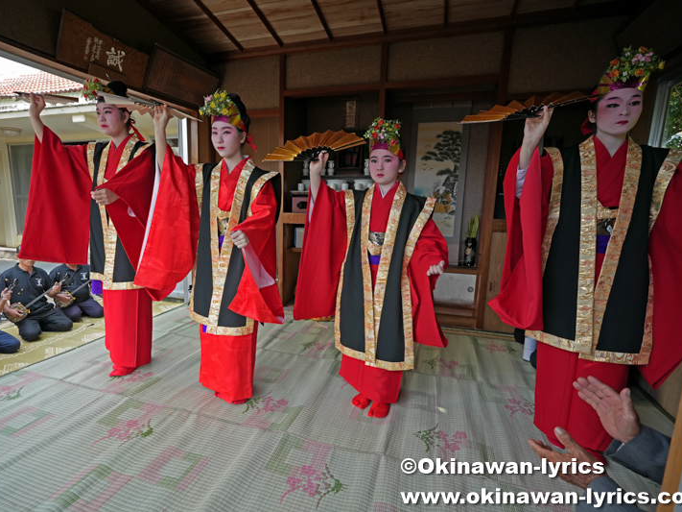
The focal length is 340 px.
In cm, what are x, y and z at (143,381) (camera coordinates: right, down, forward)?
(-147, 93, 246)

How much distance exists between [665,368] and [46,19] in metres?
4.45

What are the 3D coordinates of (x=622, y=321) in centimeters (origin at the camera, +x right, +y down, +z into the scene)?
(134, 31, 170)

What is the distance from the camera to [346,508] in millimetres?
1510

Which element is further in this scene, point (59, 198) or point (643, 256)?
point (59, 198)

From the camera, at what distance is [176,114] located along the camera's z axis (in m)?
2.16

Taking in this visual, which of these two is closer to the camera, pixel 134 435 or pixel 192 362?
pixel 134 435

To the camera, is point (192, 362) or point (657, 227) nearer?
point (657, 227)

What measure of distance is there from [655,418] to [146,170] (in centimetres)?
385

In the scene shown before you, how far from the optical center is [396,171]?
2.23 metres

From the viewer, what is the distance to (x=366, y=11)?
340cm

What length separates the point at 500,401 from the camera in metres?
2.45

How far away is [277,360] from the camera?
2.92m

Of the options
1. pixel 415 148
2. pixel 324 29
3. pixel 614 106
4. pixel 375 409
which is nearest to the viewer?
pixel 614 106

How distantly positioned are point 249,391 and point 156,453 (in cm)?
63

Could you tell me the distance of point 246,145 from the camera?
4.59 m

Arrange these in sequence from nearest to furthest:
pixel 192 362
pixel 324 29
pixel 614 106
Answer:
pixel 614 106
pixel 192 362
pixel 324 29

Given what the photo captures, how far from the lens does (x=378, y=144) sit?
218 cm

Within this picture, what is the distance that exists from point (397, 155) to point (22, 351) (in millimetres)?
3563

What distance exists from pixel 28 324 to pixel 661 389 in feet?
17.4

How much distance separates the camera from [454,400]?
244cm

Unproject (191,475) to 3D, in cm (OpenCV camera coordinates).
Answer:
(-74, 108, 164)

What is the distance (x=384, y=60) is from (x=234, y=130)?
7.82ft
